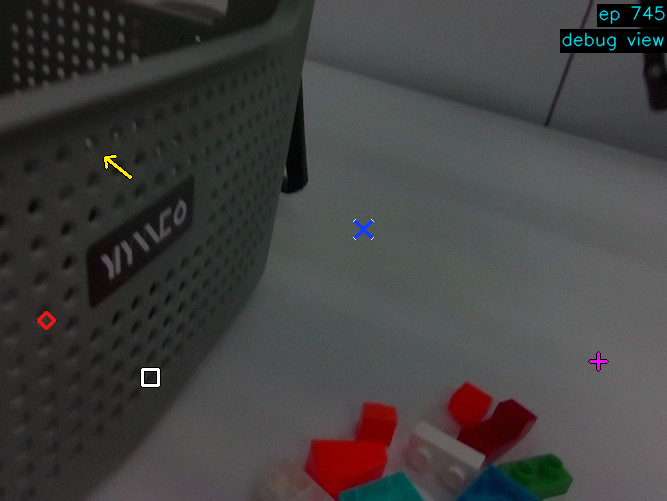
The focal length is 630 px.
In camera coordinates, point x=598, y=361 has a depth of 37 cm.
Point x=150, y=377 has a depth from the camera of 24 cm.
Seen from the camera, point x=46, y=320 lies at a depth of 17 cm.
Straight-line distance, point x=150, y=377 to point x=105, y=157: 10 cm.
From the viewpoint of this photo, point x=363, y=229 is 46 cm away.
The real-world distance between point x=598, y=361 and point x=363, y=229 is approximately 18 cm.
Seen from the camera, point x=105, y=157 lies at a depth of 17 cm.
